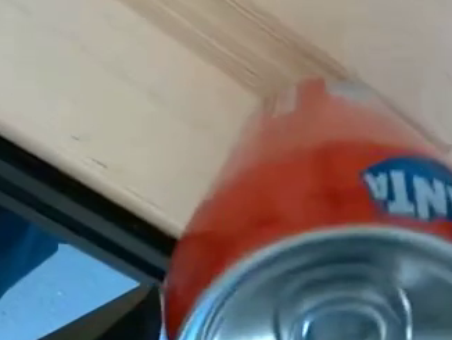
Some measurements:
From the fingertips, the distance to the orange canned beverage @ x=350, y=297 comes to 4.0cm.
